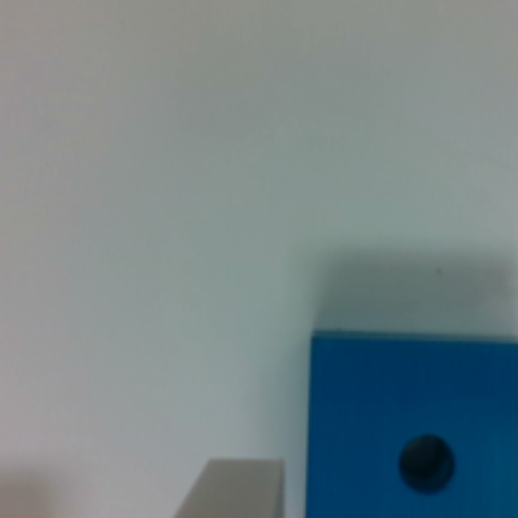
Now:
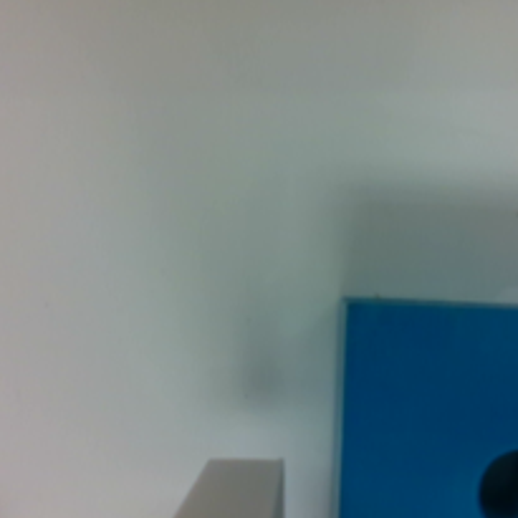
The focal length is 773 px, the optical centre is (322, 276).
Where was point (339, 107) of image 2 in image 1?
[309, 199]
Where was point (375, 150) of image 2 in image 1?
[334, 228]
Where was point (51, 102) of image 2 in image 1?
[111, 200]
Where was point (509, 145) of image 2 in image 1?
[428, 222]
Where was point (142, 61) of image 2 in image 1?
[173, 171]
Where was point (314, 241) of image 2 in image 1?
[293, 292]
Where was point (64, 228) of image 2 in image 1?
[120, 286]
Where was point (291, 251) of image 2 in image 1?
[277, 299]
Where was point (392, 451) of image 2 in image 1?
[341, 435]
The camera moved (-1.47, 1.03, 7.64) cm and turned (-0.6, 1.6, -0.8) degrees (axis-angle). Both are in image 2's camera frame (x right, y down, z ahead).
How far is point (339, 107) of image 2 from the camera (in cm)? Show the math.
Match in image 1: (309, 199)
Lens distortion: small
With the camera's turn undone = (309, 199) rotated by (0.6, -1.6, 0.8) degrees = (289, 190)
Parallax in y = 190 − 107 = 83 px
Pixels from centre = 190 − 276 = -86 px
Depth = (focal length × move down − pixels from centre × move ahead) / parallax = (773 × 1.03 − (-86) × 7.64) / 83 = (796.19 − (-657.04)) / 83 = 1453.23 / 83 = 17.5 cm
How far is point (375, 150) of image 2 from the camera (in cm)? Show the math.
Match in image 1: (334, 228)
Lens distortion: small
With the camera's turn undone = (334, 228) rotated by (0.6, -1.6, 0.8) degrees = (313, 220)
Parallax in y = 220 − 150 = 70 px
Pixels from centre = 220 − 276 = -56 px
Depth = (focal length × move down − pixels from centre × move ahead) / parallax = (773 × 1.03 − (-56) × 7.64) / 70 = (796.19 − (-427.84)) / 70 = 1224.03 / 70 = 17.5 cm
